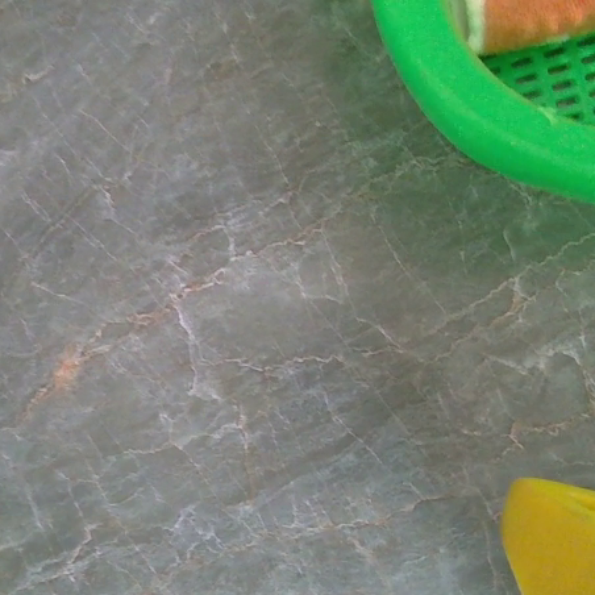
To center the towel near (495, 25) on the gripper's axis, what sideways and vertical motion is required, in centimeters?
Right 8.8 cm; up 8.4 cm

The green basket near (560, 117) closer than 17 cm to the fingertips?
Yep

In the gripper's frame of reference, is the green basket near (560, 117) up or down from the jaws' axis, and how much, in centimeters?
Up 6.2 cm

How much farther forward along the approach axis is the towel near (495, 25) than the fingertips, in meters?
Around 0.136 m

